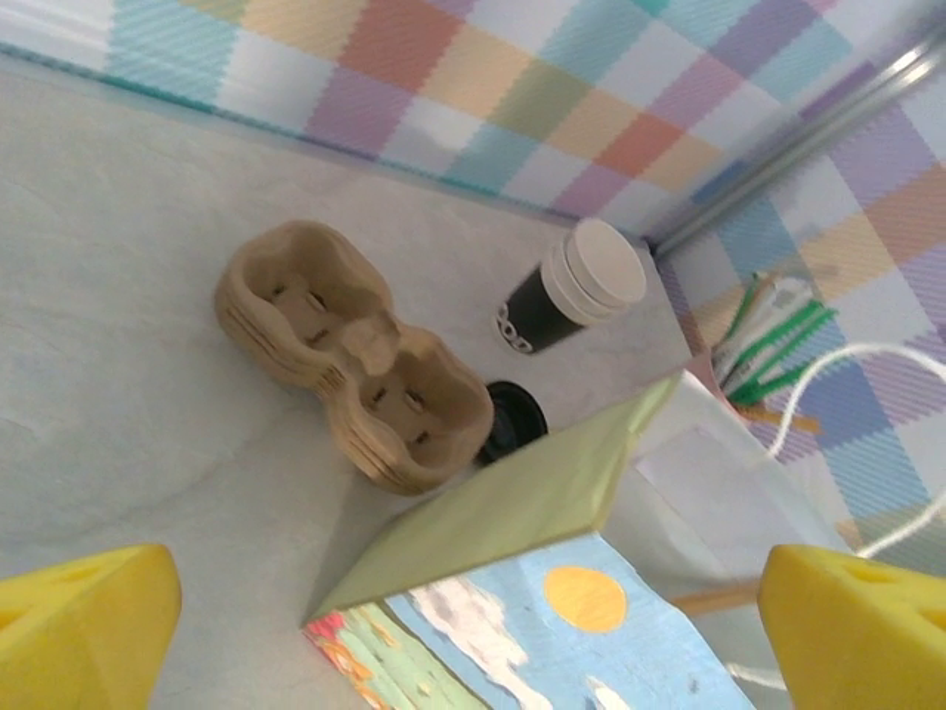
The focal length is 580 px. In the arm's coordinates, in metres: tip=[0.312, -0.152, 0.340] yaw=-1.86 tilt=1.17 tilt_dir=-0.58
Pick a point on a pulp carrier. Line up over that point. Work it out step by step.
Pulp carrier: pixel (356, 357)
Spot straight below the gripper: below the image
Offset right in the image ≈ 0.067 m
Offset up in the image ≈ 0.208 m
Image right, in the arm's axes = (cos(yaw), sin(yaw)) = (cos(-1.86), sin(-1.86)) = (-0.285, -0.958)
Image up, in the arm's axes = (-sin(yaw), cos(yaw)) = (0.958, -0.285)
Move = offset right × image right + offset up × image up = 0.067 × (-0.285, -0.958) + 0.208 × (0.958, -0.285) = (0.180, -0.123) m
Goal = tip + move = (0.312, -0.152) + (0.180, -0.123) = (0.492, -0.275) m
Distance to move = √(0.180² + (-0.123)²) = 0.218 m
Lined up to begin with (within 0.02 m)? 0.218 ≥ 0.02, so no
